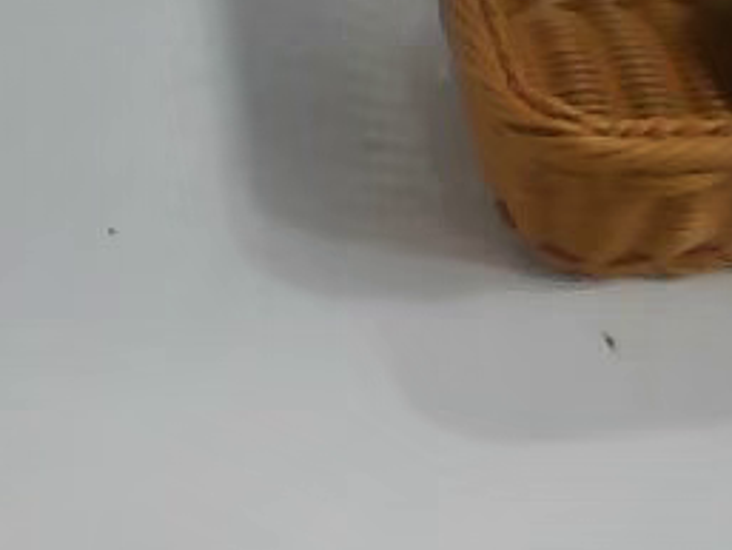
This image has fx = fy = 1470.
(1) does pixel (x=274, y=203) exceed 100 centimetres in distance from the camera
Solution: Nope.
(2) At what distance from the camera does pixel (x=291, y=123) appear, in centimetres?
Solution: 52.1 centimetres, roughly.
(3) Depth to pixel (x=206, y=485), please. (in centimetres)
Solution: It's roughly 41.8 centimetres from the lens.
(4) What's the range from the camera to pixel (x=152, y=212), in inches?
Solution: Estimated at 19.2 inches.
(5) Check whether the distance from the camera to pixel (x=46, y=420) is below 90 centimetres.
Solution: Yep.
